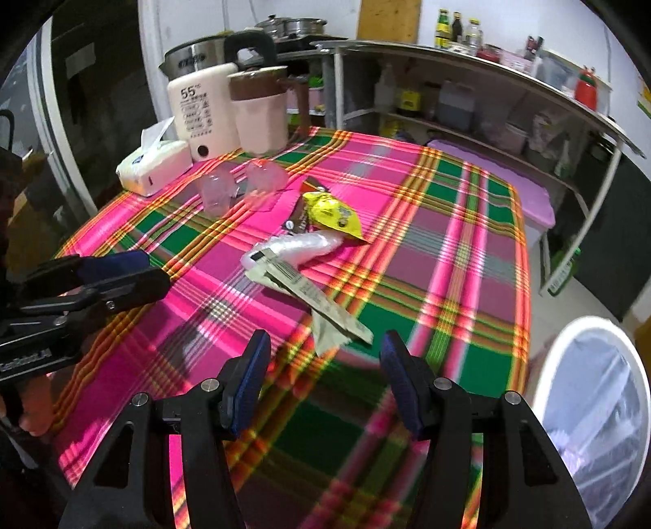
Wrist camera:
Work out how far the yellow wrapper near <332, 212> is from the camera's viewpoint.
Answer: 7.2 in
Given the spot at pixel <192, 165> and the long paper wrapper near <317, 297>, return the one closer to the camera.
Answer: the long paper wrapper near <317, 297>
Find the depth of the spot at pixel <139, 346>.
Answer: 5.6 in
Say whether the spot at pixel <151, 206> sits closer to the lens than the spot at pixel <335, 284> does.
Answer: no
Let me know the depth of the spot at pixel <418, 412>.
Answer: 2.6 in
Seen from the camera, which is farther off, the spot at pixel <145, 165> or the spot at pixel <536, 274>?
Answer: the spot at pixel <536, 274>
